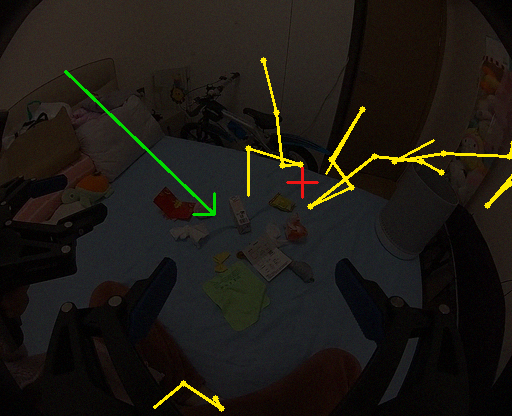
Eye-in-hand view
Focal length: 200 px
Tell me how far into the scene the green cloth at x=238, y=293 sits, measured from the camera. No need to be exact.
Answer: 478 millimetres
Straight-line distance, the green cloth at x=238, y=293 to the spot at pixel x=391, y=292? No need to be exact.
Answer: 477 millimetres
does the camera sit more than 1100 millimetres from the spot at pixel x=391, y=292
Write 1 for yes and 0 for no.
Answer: 0
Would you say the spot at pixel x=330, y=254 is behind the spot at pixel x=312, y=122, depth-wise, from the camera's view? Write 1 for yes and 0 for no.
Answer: 0
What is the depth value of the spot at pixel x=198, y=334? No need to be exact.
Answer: 393 millimetres
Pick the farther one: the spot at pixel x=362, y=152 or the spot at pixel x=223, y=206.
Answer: the spot at pixel x=362, y=152
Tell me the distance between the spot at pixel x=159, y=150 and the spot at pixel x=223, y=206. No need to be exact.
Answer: 577 millimetres
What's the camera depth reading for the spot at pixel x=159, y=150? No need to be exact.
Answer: 963 millimetres
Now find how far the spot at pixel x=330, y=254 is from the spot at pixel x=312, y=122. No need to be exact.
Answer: 1053 millimetres
